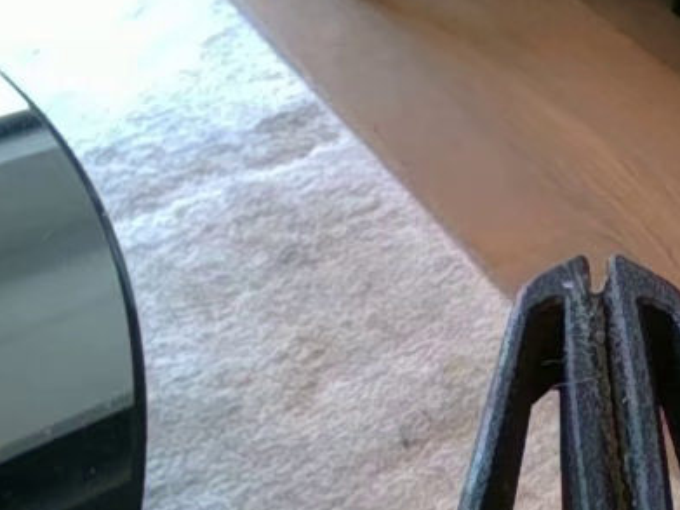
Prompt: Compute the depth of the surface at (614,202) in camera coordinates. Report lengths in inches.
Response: 49.0 in

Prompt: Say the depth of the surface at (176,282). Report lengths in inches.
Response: 45.7 in

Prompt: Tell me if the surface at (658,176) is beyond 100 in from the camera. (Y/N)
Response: N

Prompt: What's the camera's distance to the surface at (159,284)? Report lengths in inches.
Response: 45.5 in

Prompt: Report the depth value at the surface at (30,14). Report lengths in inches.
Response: 60.5 in

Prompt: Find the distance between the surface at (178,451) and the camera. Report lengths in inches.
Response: 39.4 in

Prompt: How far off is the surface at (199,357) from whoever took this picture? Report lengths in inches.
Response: 42.6 in

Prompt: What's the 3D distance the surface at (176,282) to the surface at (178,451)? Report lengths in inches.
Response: 8.4 in

